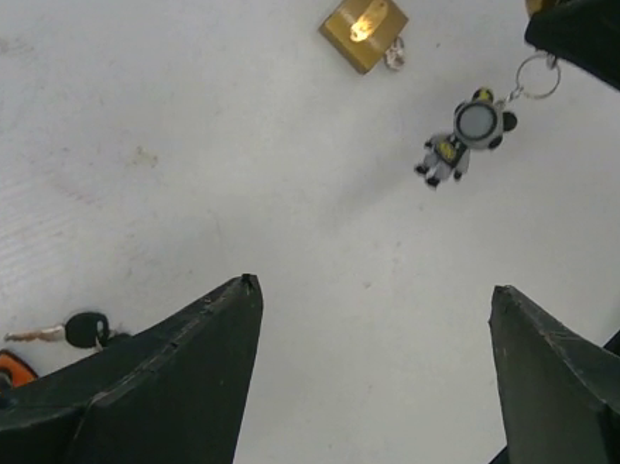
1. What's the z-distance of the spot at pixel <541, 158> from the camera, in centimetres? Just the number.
56.8
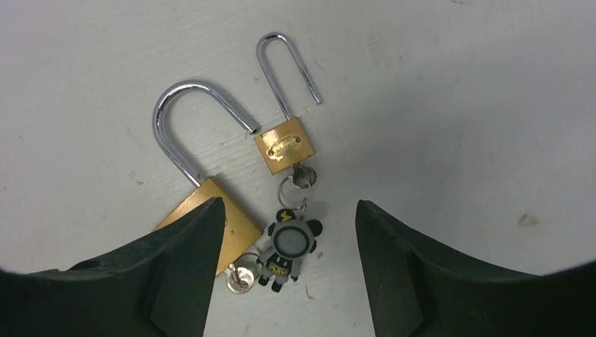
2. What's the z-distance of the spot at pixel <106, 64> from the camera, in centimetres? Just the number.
21.8
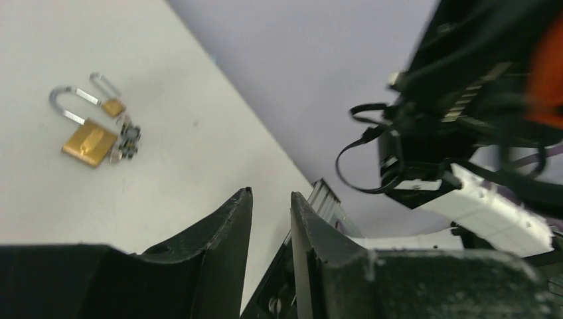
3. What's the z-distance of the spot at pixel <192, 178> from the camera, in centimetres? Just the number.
54.8
